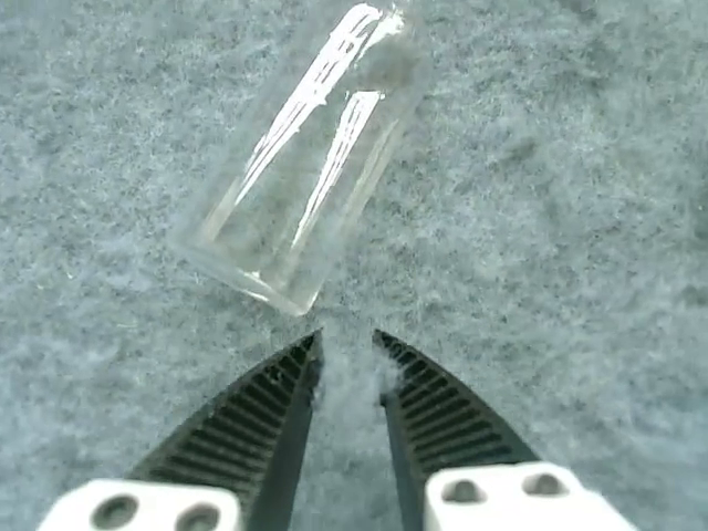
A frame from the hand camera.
Q1. What distance is point 10,328 from the camera at, in millimetres?
A1. 155

Q2. If you stretched a string from point 488,18 straight to point 474,427, how long would it be, in millimetres?
A2. 142

Q3. What depth would a depth sensor at the camera report for point 616,334, in millimetres?
A3. 144

Q4. Would you say point 474,427 lies more than 170 mm from where the camera is? (yes/no)
A4. no

